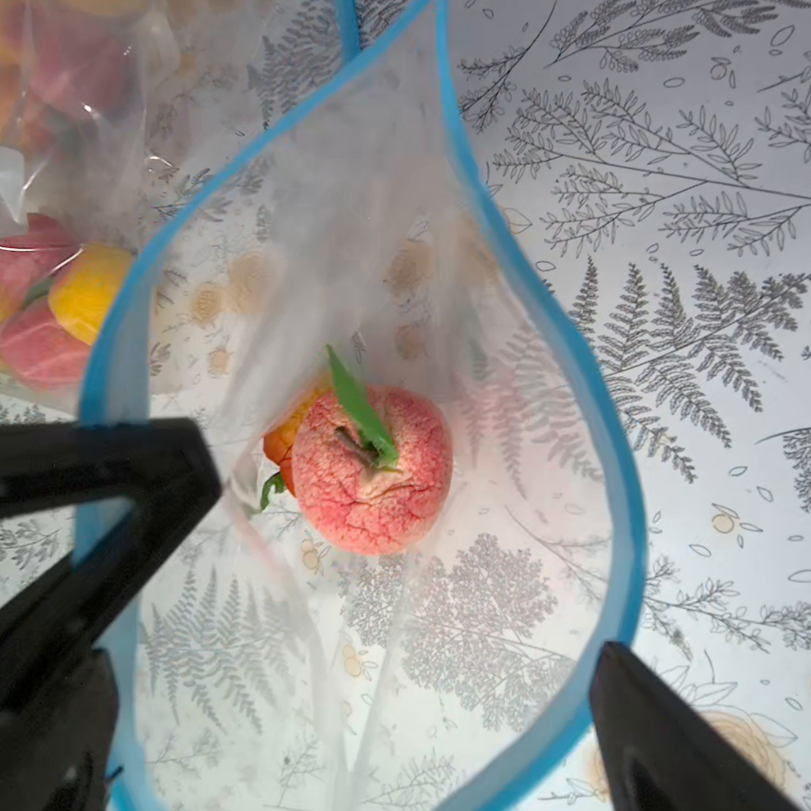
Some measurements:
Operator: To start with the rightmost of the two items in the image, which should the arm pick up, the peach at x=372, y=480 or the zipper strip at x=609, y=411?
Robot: the zipper strip
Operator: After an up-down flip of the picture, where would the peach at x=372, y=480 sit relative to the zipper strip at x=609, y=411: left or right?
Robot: left
